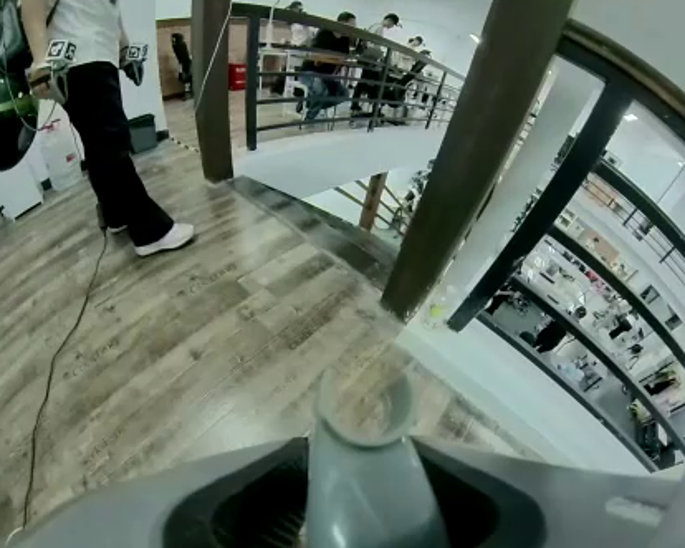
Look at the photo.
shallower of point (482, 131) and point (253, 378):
point (482, 131)
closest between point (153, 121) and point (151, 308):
point (151, 308)
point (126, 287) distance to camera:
0.899 m
